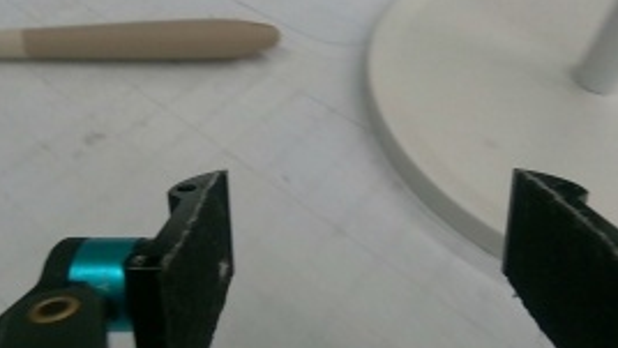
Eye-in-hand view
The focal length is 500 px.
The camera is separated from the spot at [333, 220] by nineteen centimetres.
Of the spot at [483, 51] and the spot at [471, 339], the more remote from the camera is the spot at [483, 51].
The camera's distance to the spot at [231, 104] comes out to twenty-three centimetres.
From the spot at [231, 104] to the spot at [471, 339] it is fourteen centimetres.
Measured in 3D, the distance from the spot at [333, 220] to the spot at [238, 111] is seven centimetres.
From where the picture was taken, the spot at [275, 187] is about twenty centimetres away.
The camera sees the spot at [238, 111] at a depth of twenty-two centimetres.
